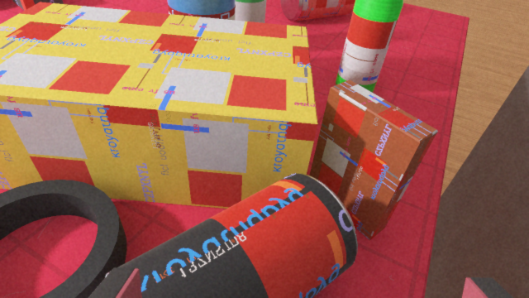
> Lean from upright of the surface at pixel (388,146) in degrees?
approximately 0 deg
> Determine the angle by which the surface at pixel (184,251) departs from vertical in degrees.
approximately 73 deg
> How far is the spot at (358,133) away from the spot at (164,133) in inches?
approximately 4.8 inches
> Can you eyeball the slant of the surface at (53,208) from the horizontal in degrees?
approximately 90 deg
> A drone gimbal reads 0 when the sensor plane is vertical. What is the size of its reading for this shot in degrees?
approximately 41 deg
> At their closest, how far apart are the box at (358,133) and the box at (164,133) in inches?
approximately 0.4 inches
